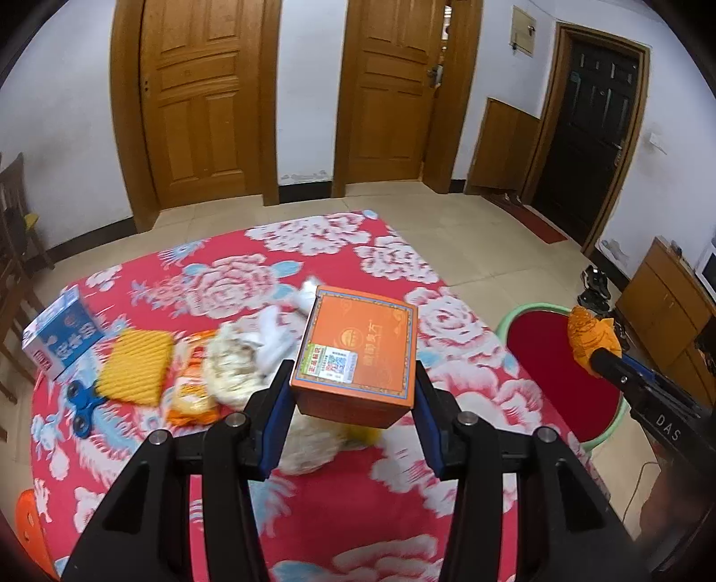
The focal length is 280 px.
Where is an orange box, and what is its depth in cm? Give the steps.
Position in the image: (354, 370)
Endpoints: (300, 347), (414, 369)
Apparent size = √((414 − 300)² + (369 − 347)²) = 116 px
Actual size ≈ 4.2 cm
Depth = focal length × actual size ÷ apparent size = 280 × 4.2 ÷ 116 = 10.1 cm
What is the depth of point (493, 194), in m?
2.18
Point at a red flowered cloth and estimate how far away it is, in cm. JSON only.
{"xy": [371, 516], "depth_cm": 14.9}
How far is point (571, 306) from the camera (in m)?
1.19
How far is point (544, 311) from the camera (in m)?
0.37
